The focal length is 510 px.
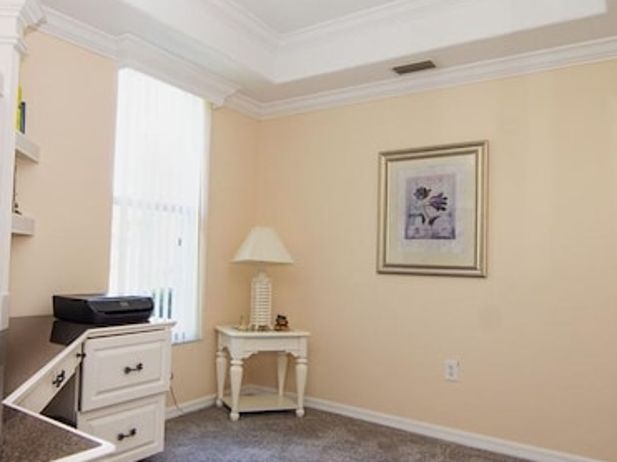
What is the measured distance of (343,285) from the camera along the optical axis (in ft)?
12.2

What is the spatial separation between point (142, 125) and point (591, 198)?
8.45 ft

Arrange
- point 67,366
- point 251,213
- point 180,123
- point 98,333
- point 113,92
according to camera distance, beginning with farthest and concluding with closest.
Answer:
point 251,213 > point 180,123 > point 113,92 > point 98,333 > point 67,366

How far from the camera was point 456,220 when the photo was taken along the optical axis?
3360 millimetres

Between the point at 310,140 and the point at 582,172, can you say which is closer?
the point at 582,172

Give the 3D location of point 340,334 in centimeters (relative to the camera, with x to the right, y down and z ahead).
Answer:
(21, 74, 371)

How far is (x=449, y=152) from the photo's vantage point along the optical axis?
340 centimetres

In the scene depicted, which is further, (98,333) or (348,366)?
(348,366)

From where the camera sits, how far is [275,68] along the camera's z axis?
11.6 ft

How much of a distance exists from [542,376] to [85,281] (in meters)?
2.60

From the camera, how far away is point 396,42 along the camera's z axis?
3.20 metres

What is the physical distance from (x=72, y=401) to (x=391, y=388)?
213 cm

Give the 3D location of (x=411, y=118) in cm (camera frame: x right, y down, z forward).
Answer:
(65, -74, 356)

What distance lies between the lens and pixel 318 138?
3898 millimetres

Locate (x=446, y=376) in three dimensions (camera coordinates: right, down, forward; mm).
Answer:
(827, 899, 3336)

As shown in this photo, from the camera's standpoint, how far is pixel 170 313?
10.8 ft

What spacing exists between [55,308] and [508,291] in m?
2.52

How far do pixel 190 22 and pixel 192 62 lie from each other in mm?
393

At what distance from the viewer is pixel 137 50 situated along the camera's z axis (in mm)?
2897

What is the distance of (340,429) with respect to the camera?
3.29 meters

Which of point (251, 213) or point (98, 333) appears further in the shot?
point (251, 213)

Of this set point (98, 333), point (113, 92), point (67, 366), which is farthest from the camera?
point (113, 92)

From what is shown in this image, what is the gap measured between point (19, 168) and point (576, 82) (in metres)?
3.02
